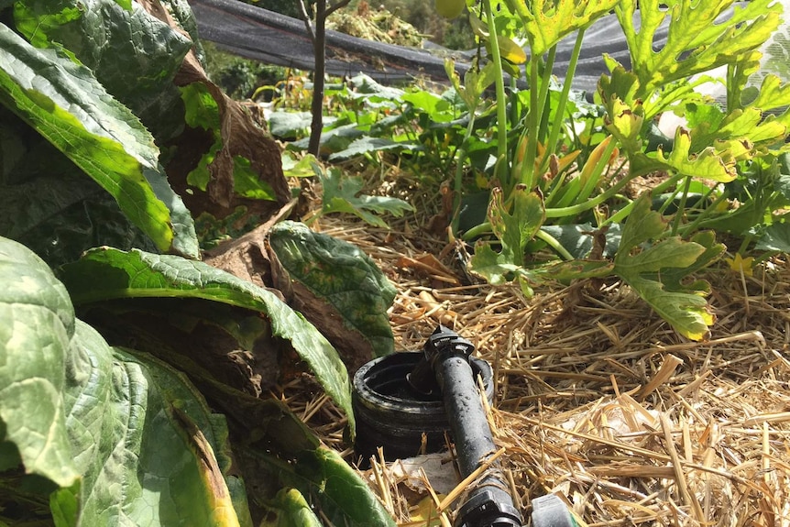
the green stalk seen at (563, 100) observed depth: 118 centimeters.
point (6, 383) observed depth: 56 centimeters.
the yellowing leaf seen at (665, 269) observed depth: 109 centimeters.
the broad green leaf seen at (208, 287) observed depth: 75 centimeters.
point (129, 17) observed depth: 85 centimeters.
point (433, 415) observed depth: 87 centimeters.
